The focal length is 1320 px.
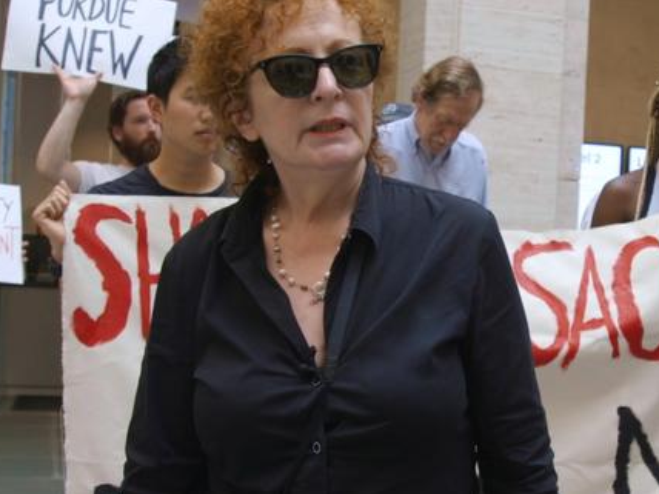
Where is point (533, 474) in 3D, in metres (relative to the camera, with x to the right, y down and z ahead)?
(0.30, 0.34, 1.95)

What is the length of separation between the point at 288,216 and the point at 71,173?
9.61 feet

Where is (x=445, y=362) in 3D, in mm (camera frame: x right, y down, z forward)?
(167, 166, 1892)

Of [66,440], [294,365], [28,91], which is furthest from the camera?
[28,91]

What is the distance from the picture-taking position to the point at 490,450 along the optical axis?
197 cm

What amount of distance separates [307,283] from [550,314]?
197cm

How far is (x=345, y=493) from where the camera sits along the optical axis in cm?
186

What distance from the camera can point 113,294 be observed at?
373cm

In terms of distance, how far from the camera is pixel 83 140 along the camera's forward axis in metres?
12.2

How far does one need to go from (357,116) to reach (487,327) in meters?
0.37

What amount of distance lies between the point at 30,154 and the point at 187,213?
8.09 meters

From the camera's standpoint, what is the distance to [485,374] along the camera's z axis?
193 cm

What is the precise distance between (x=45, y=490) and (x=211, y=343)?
601 centimetres

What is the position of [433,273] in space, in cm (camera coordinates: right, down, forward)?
(15, 4, 191)

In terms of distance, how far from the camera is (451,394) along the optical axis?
6.16 feet

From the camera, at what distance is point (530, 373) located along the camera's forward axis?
1.99 metres

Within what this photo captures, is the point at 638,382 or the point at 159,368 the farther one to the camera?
the point at 638,382

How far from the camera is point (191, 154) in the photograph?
12.3 feet

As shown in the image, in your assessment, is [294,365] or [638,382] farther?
[638,382]

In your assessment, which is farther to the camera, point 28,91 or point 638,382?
point 28,91

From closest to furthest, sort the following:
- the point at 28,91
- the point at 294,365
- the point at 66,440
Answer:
the point at 294,365, the point at 66,440, the point at 28,91

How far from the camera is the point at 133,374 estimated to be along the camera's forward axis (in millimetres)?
3653

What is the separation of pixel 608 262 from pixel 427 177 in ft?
3.85
